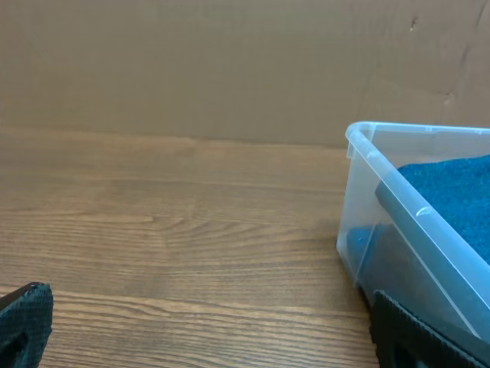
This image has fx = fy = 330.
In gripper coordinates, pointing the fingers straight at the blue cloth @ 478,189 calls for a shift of 19.3 cm to the right and 3.5 cm down.
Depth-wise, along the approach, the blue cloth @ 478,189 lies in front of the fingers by 14.1 cm.
